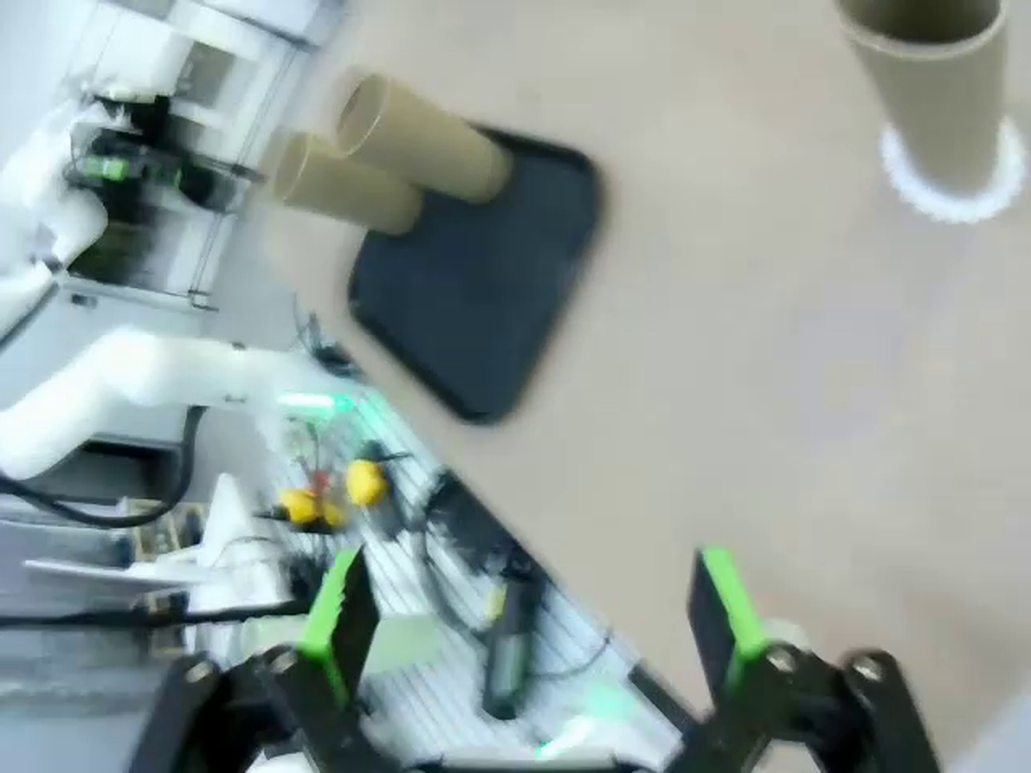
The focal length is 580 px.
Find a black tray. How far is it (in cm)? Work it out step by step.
Pixel: (463, 297)
Edge pixels: (414, 374), (531, 139)
Size in pixels = sqrt((531 - 414)^2 + (374 - 139)^2) = 263 px
Physical size: about 26.2 cm
Depth = focal length * physical size / size in pixels = 580 * 26.2 / 263 = 57.8 cm
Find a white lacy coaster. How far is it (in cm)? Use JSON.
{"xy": [946, 208], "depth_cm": 27.2}
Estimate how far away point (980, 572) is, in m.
0.242
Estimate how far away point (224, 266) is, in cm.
376.4
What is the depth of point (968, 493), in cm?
25.5
